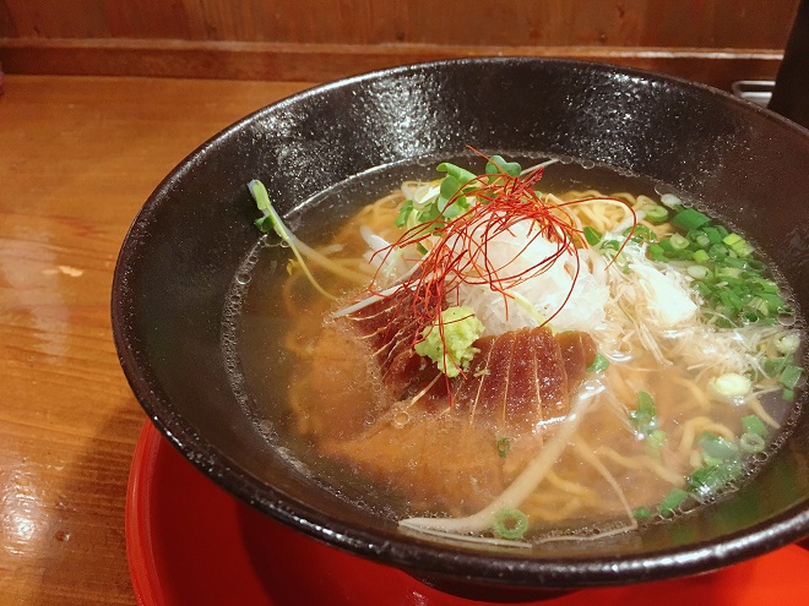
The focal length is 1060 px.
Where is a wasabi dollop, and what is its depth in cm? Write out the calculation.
Location: (451, 339)
Opposite edges: (435, 364), (471, 307)
Size in the image = √((471 − 435)² + (364 − 307)²) = 67 px
Physical size ≈ 1.9 cm
Distance from the camera = focal length × physical size / size in the image = 1060 × 1.9 / 67 = 30.1 cm
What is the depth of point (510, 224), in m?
0.327
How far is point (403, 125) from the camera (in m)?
0.385
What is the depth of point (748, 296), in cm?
33.2
